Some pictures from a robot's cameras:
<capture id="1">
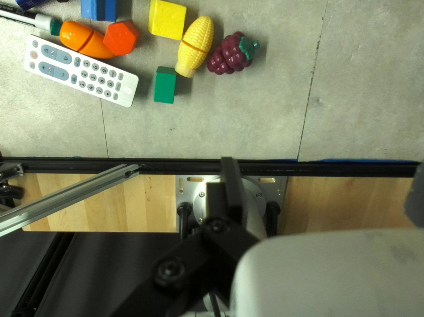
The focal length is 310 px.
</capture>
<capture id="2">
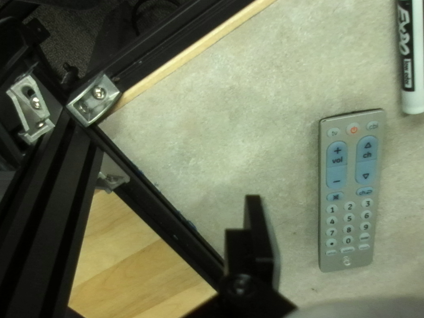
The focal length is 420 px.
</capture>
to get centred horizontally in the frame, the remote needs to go left.
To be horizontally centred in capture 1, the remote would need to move right.
